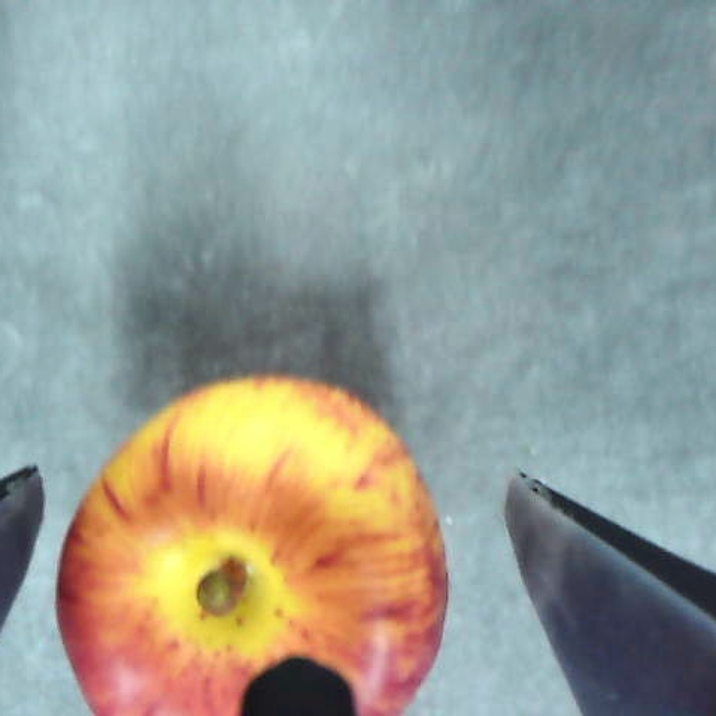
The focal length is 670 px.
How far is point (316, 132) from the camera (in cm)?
17.8
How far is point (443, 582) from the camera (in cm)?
11.5
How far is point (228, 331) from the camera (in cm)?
17.8
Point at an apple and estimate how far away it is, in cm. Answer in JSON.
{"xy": [258, 530], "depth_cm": 10.7}
